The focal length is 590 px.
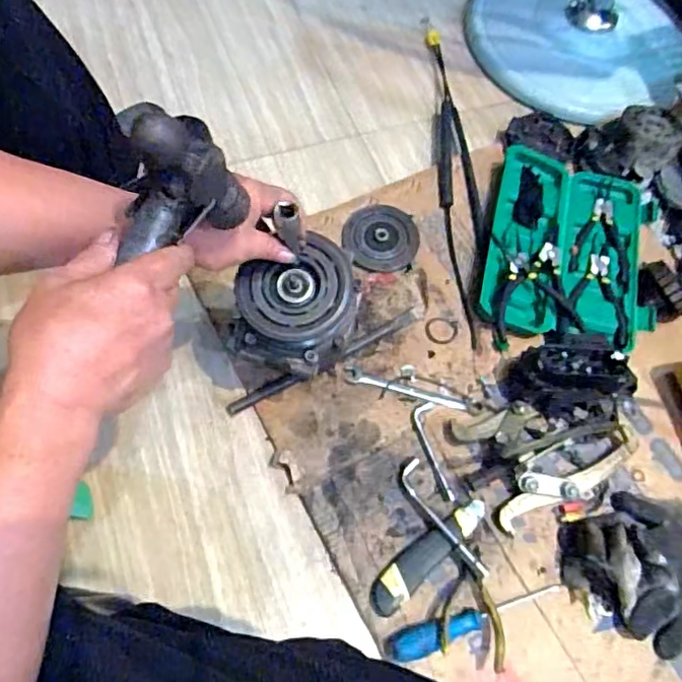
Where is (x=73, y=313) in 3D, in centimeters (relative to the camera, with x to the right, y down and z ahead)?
(-14.7, -1.5, 32.1)

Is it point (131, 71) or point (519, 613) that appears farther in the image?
point (131, 71)

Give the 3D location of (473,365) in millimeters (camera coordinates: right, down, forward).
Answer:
(172, 32, 758)

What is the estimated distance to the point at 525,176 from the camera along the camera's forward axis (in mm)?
884

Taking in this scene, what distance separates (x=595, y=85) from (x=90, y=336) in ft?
3.26

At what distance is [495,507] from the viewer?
0.67 metres

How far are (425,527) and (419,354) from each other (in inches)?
8.52

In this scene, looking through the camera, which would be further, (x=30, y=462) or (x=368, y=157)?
(x=368, y=157)

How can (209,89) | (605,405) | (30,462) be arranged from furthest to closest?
(209,89)
(605,405)
(30,462)

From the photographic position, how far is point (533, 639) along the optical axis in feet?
2.04

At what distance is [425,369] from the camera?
0.75 m

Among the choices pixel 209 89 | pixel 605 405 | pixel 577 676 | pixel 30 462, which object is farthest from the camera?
pixel 209 89

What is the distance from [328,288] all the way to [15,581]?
363 millimetres

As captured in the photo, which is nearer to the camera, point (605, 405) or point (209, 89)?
point (605, 405)

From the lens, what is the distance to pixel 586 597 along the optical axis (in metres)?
0.64

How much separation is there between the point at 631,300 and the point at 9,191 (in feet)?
2.47

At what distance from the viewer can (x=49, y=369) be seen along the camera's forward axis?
0.31 metres

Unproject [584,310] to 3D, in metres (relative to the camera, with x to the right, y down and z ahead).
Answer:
(0.326, -0.041, 0.784)

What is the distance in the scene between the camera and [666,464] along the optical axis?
72.3cm

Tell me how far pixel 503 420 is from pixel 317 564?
0.27 m

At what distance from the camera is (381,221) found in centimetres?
83.1

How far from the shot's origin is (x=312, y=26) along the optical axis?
3.469 ft

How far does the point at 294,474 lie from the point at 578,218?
22.00 inches
